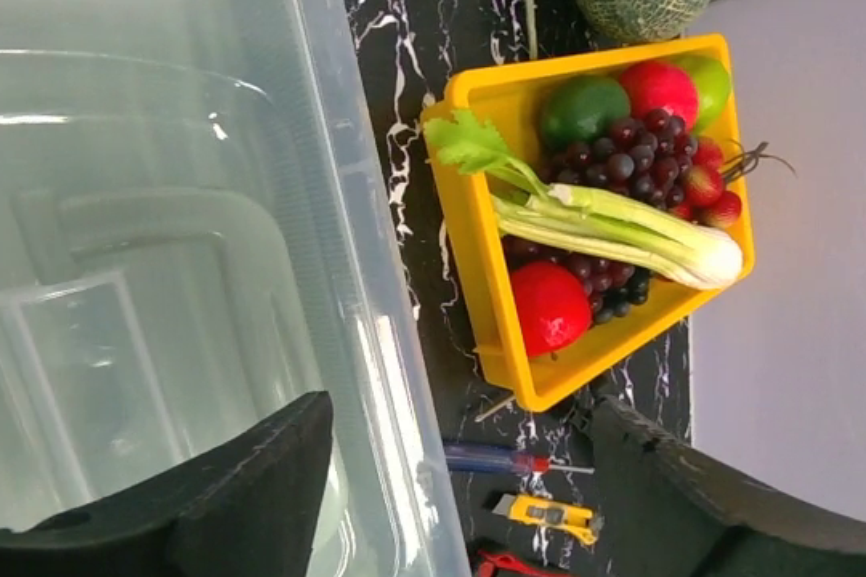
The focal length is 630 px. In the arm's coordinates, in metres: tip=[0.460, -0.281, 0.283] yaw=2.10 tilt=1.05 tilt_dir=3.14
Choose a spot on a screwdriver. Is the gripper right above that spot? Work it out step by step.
Screwdriver: at (488, 459)
Going straight down, the gripper lands at: (147, 345)
Error right in the image ≈ 0.248 m
Error up in the image ≈ -0.097 m
Image right, in the arm's axes = (cos(yaw), sin(yaw)) = (cos(2.10), sin(2.10)) = (-0.505, 0.863)
Image up, in the arm's axes = (-sin(yaw), cos(yaw)) = (-0.863, -0.505)
Move = error right * image right + error up * image up = 0.248 * (-0.505, 0.863) + (-0.097) * (-0.863, -0.505) = (-0.042, 0.263) m
New position = tip + move = (0.460, -0.281) + (-0.042, 0.263) = (0.418, -0.018) m
Length of the move = sqrt((-0.042)^2 + 0.263^2) = 0.266 m
Lined up (within 0.02 m)? 0.266 >= 0.02, so no
